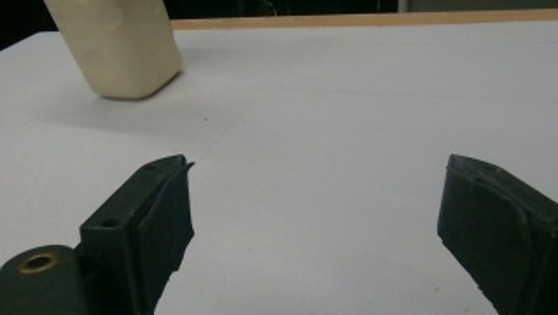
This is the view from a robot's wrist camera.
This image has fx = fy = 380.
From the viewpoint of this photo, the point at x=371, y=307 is 17 centimetres away.
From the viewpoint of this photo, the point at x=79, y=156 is 32 centimetres away.
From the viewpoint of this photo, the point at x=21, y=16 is 121 centimetres away.
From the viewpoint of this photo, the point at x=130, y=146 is 32 centimetres away.
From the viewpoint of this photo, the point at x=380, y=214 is 21 centimetres away.
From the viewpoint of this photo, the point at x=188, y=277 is 20 centimetres away.
